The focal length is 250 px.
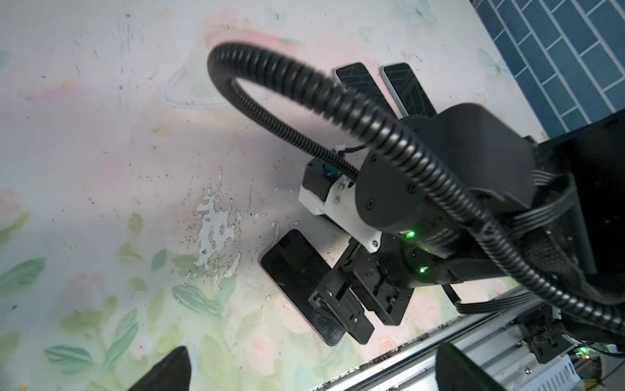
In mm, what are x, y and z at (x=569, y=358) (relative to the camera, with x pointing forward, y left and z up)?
(409, -437, -257)

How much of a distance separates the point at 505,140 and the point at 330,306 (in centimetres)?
15.3

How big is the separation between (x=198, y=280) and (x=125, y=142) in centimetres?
20.8

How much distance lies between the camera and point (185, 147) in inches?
14.58

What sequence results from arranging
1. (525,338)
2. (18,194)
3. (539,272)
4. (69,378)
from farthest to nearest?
(525,338), (18,194), (69,378), (539,272)

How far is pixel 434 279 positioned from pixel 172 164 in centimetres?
35.1

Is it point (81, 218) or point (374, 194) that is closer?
point (374, 194)

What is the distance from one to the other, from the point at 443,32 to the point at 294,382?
0.769 metres

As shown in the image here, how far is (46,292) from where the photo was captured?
271 mm

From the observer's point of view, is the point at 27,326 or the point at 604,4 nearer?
the point at 27,326

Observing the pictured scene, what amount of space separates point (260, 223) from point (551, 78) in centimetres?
79.8

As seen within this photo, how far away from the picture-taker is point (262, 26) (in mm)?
494

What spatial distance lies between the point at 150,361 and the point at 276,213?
220 millimetres

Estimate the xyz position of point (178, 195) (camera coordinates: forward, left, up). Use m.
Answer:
(0.343, 0.184, -0.002)

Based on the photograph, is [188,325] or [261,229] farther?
[261,229]

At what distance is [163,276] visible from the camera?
0.305m

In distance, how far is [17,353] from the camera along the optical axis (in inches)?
9.75

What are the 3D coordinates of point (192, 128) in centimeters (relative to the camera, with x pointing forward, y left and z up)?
(38.4, 18.1, 9.3)

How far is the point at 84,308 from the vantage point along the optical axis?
0.901ft

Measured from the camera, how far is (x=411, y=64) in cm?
57.2

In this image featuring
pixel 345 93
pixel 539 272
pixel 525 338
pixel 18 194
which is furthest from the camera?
pixel 525 338

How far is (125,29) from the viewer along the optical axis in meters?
0.416

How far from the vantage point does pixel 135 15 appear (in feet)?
1.409
